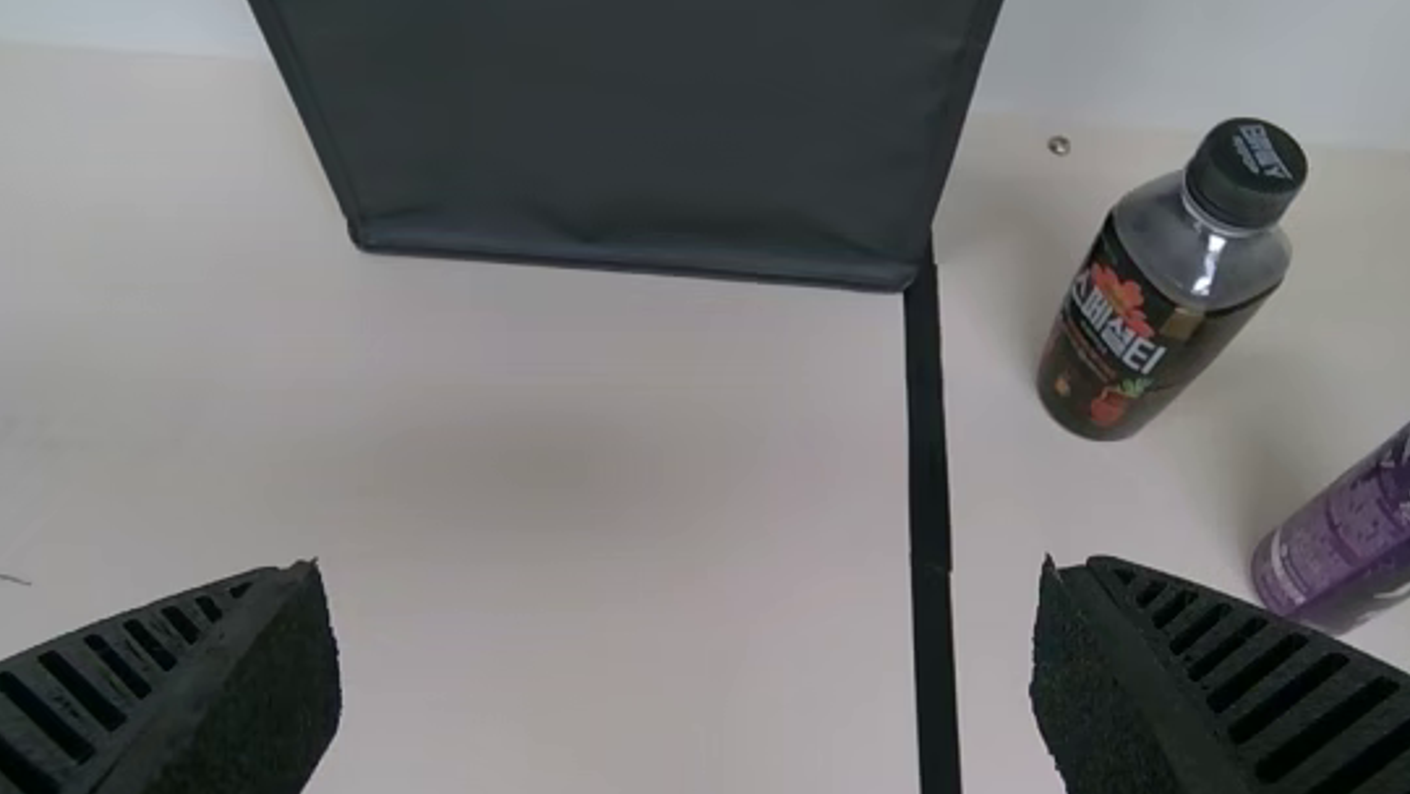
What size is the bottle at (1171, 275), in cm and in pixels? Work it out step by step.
Real size ≈ 16.0 cm
Opposite edges: (1046, 401), (1299, 148)
Size in the image = √((1299 - 1046)² + (401 - 148)²) = 358 px
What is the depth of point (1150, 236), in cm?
40.3
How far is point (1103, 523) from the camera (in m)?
0.490
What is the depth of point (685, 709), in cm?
43.8
